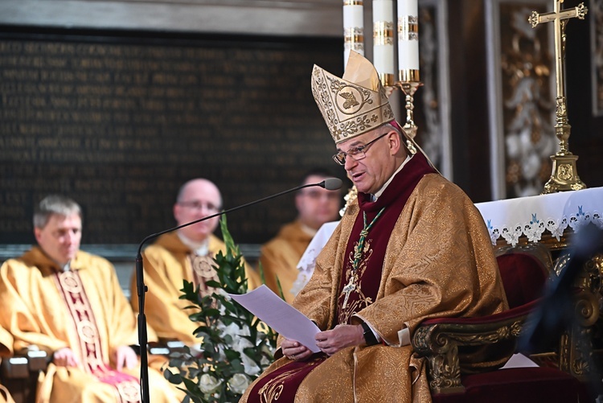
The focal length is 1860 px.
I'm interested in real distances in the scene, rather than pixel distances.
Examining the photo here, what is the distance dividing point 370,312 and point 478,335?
431 mm

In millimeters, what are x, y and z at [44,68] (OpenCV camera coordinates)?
(-2113, -1091, 15313)

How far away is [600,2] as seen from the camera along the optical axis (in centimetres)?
1501

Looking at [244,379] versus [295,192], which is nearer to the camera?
[244,379]

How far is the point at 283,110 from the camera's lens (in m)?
16.4

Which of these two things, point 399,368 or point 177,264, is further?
point 177,264

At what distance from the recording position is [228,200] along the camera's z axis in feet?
52.0

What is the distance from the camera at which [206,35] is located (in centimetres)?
1590

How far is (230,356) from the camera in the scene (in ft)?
27.2

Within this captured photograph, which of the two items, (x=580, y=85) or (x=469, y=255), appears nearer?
(x=469, y=255)

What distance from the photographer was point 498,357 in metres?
6.19

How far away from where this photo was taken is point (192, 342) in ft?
46.3

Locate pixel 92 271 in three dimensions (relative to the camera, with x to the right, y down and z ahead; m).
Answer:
(-1.58, 0.53, 14.11)

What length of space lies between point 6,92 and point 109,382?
11.3 feet

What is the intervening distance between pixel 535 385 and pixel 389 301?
59cm

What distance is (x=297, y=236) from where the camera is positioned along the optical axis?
52.2 ft

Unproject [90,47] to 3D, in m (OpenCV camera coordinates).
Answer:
(-1.76, -1.29, 15.51)

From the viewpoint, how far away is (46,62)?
15.3 m

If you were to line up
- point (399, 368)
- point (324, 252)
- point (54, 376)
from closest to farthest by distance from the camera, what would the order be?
point (399, 368), point (324, 252), point (54, 376)

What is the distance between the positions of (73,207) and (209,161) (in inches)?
88.4

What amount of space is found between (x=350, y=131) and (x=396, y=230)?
46cm

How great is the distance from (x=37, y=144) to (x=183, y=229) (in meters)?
1.38

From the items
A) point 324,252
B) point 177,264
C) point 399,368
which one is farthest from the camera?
point 177,264
